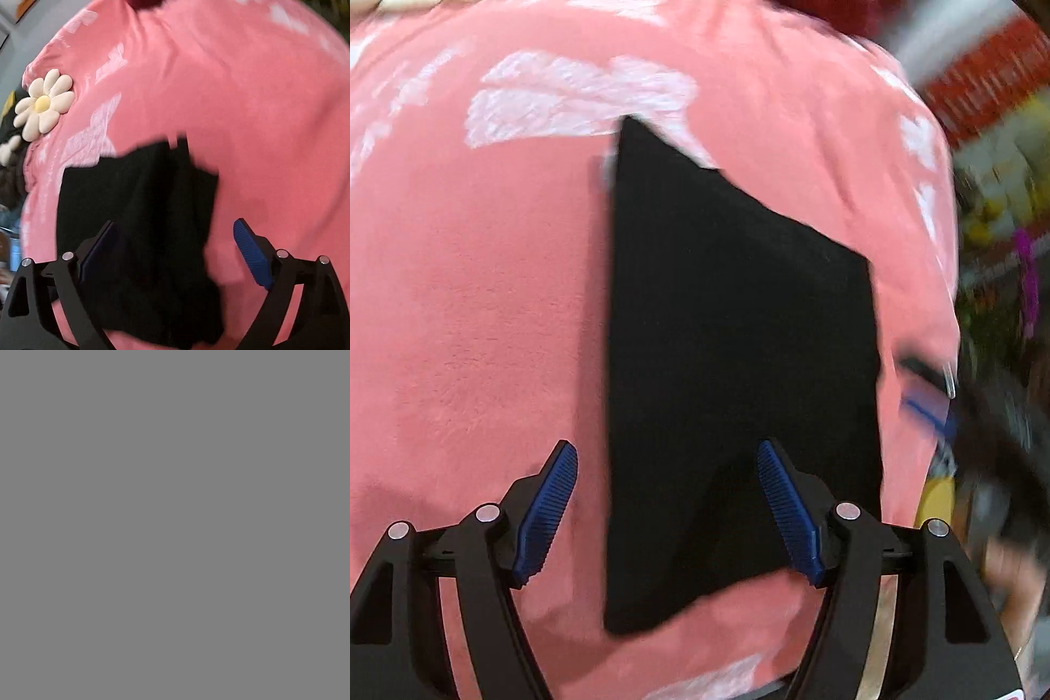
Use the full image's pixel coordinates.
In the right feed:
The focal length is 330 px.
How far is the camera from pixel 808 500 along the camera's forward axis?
8.1 cm

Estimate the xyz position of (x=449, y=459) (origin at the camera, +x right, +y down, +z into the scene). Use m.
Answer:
(-0.107, 0.047, 0.109)

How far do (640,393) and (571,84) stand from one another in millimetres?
277

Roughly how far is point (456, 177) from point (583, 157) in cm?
8.4

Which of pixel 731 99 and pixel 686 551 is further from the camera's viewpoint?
pixel 731 99

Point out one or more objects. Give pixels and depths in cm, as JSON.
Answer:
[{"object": "small black garment", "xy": [737, 350], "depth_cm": 18.6}, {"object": "pink fleece blanket", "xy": [425, 322], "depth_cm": 11.7}]

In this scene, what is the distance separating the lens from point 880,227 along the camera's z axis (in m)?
0.415

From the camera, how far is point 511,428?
12.7 cm

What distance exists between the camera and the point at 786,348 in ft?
0.658

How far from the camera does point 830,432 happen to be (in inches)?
8.07

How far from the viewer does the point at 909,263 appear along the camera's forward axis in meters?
0.405

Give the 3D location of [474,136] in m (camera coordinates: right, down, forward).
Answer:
(-0.144, -0.145, 0.149)

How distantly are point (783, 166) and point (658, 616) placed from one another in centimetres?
43.3

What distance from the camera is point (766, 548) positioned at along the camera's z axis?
16.9 cm

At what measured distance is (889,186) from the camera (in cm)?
44.2

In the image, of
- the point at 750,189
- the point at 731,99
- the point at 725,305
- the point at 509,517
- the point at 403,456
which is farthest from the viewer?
the point at 731,99

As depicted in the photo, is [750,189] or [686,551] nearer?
[686,551]
